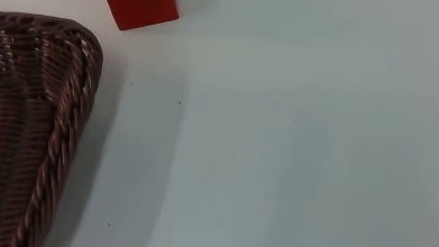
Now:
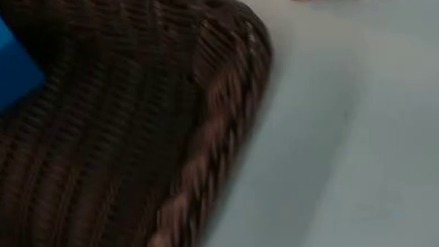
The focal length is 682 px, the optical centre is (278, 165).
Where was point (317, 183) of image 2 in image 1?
[164, 158]
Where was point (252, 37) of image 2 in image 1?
[83, 42]
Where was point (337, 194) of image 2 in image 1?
[182, 162]
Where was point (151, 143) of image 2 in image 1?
[17, 151]
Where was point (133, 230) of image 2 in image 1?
[10, 220]
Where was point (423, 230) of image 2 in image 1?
[255, 173]
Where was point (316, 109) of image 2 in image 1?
[154, 105]
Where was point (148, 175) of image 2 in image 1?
[18, 175]
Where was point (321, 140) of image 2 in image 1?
[163, 126]
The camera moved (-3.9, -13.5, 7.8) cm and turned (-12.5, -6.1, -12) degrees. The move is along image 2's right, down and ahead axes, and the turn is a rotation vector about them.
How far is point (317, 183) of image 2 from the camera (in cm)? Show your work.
In image 1: (164, 158)
Lens distortion: small
Corrected for the turn = (164, 158) rotated by (12.5, 6.1, 12) degrees = (255, -8)
Shift in y = -8 − 183 = -191 px
Pixels from centre = -8 − 165 = -173 px
Depth = (focal length × move down − pixels from centre × move ahead) / shift = (682 × (-13.5) − (-173) × 7.8) / (-191) = (-9207 − (-1349.4)) / (-191) = -7857.6 / (-191) = 41.1 cm
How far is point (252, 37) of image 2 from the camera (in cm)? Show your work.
In image 1: (83, 42)
Lens distortion: small
Corrected for the turn = (83, 42) rotated by (12.5, 6.1, 12) degrees = (195, -148)
Shift in y = -148 − 37 = -185 px
Pixels from centre = -148 − 165 = -313 px
Depth = (focal length × move down − pixels from centre × move ahead) / shift = (682 × (-13.5) − (-313) × 7.8) / (-185) = (-9207 − (-2441.4)) / (-185) = -6765.6 / (-185) = 36.6 cm
